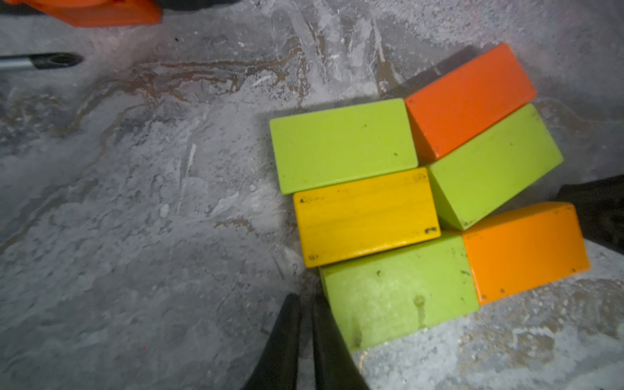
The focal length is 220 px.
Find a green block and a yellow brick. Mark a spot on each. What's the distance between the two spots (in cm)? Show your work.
Green block: at (339, 145), depth ≈ 8.8 cm
Yellow brick: at (358, 218), depth ≈ 8.6 cm
Offset across the image ≈ 2.8 cm
Depth offset = 8.8 - 8.6 = 0.2 cm
Total distance = sqrt(offset across the image^2 + depth offset^2) = sqrt(2.8^2 + 0.2^2) = 2.8 cm
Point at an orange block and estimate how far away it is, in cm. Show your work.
Position in the image: (462, 103)
Edge pixels: (446, 75), (481, 132)
Apparent size = sqrt((481 - 446)^2 + (132 - 75)^2) = 67 px
Actual size ≈ 2.8 cm
Distance = focal length * actual size / apparent size = 220 * 2.8 / 67 = 9.2 cm
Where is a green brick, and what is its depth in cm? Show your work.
Position in the image: (499, 163)
Edge pixels: (471, 139), (508, 199)
Apparent size = sqrt((508 - 471)^2 + (199 - 139)^2) = 70 px
Actual size ≈ 2.8 cm
Distance = focal length * actual size / apparent size = 220 * 2.8 / 70 = 8.8 cm
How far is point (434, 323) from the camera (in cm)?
8.2
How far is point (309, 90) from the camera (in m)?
0.102
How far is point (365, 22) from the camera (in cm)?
10.8
